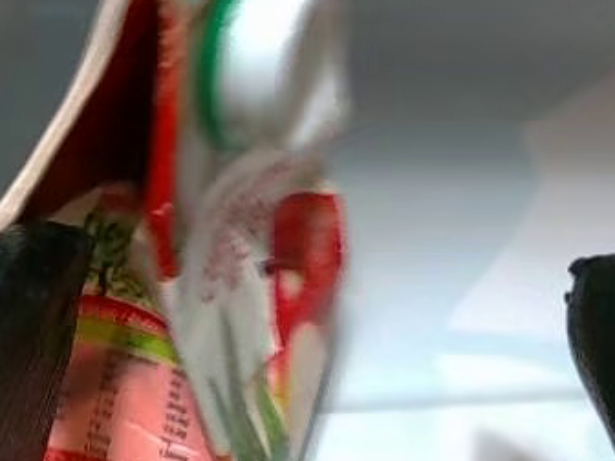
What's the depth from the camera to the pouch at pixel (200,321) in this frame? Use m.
It's 0.122 m away.
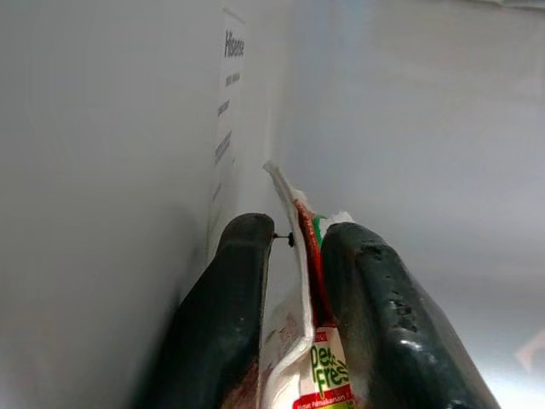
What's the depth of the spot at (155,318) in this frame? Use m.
It's 0.062 m away.
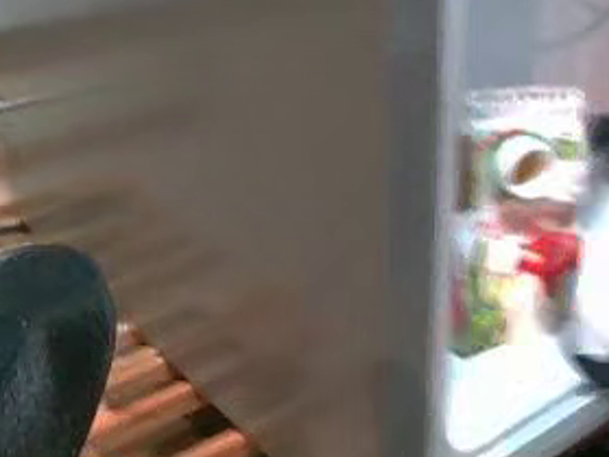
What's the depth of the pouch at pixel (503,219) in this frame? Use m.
It's 0.398 m away.
